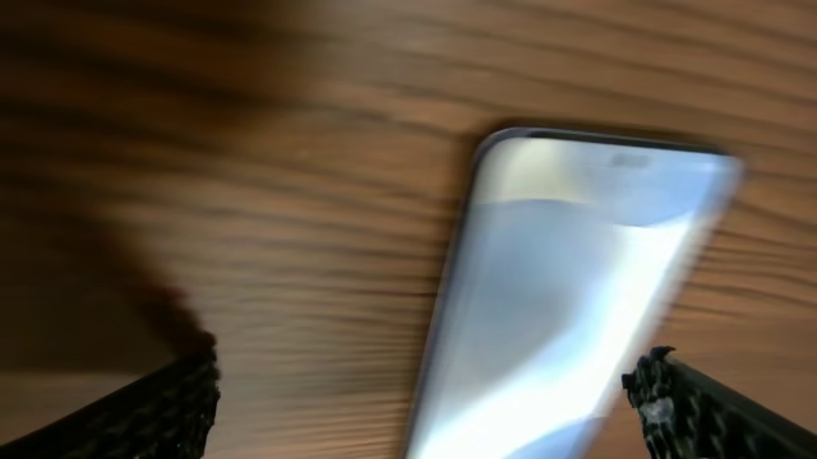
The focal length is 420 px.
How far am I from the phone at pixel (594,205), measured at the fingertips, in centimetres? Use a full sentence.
The phone at pixel (594,205) sits 6.2 cm from the gripper's fingertips.

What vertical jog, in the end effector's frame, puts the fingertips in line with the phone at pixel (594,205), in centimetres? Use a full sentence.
The gripper's vertical error to the phone at pixel (594,205), expressed in its own frame, is 3.2 cm up.

